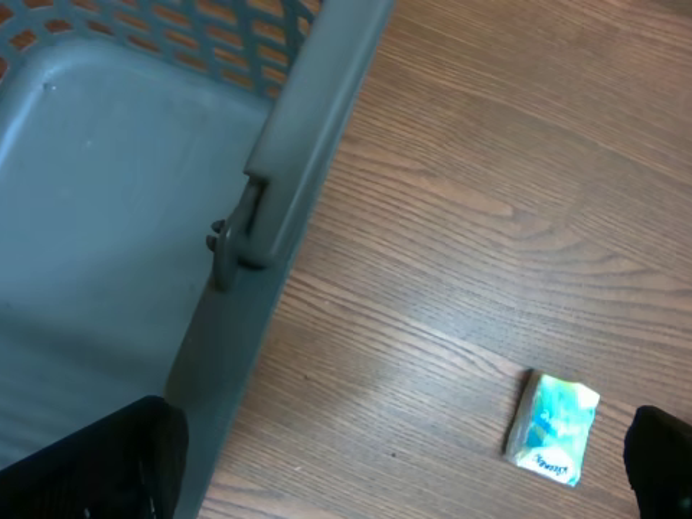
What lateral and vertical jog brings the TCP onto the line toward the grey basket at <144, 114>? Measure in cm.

Correction is 20.9 cm to the left and 1.3 cm up.

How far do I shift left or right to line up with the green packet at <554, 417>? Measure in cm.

Maybe 11.6 cm to the right.

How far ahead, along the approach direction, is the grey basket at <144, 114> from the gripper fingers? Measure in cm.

Around 32.2 cm forward.

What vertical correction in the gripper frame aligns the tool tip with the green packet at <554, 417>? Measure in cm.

In the gripper's own frame, the vertical correction needed to align with the green packet at <554, 417> is 18.9 cm down.

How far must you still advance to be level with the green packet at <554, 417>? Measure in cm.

19.4 cm from the fingertips.

